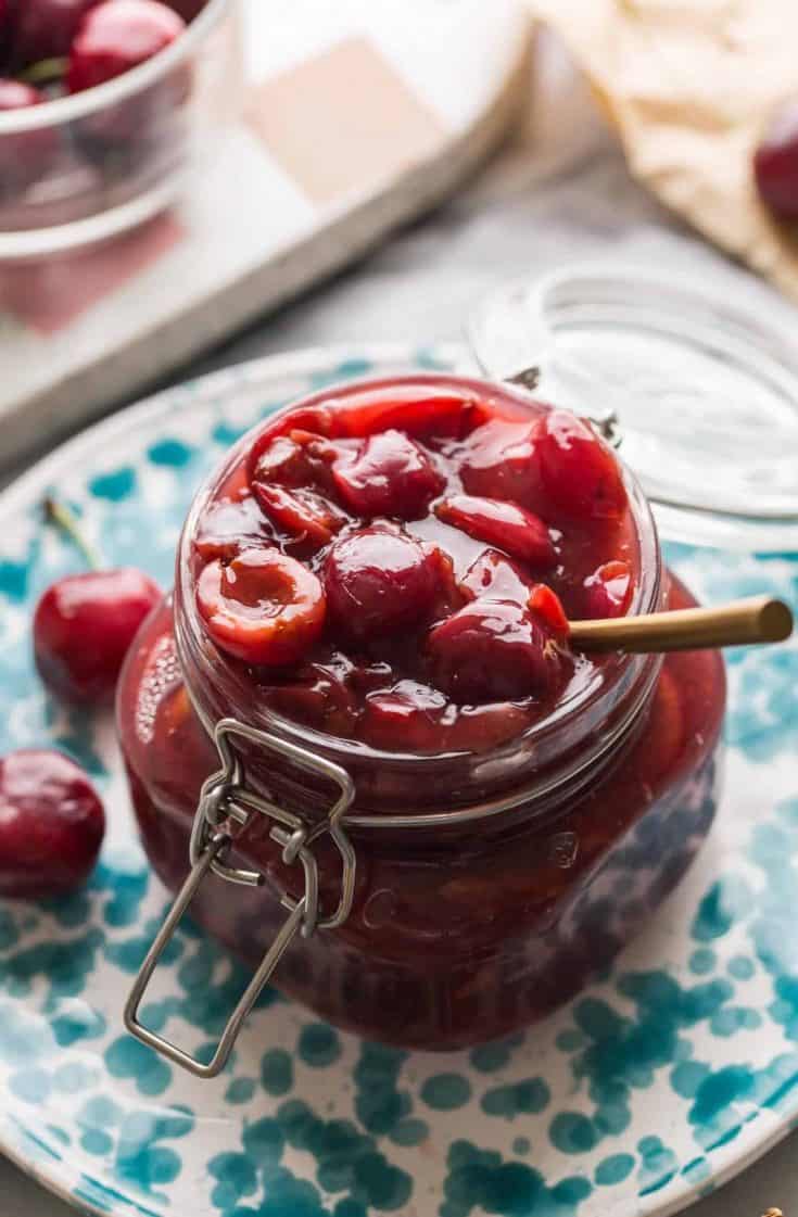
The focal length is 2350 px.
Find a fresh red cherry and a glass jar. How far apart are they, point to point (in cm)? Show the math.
Fresh red cherry: at (89, 631), depth ~ 45.5 cm
Glass jar: at (420, 827), depth ~ 37.5 cm
Offset across the image ~ 7.0 cm
Depth offset = 45.5 - 37.5 = 8.0 cm
Straight-line distance = sqrt(offset across the image**2 + depth offset**2) = sqrt(7.0**2 + 8.0**2) = 10.6 cm
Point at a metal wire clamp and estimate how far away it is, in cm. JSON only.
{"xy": [212, 854], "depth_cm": 38.1}
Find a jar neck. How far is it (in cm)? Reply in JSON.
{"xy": [434, 776], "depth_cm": 36.6}
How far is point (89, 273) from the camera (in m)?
0.56
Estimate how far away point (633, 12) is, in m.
0.60
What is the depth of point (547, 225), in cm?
59.2
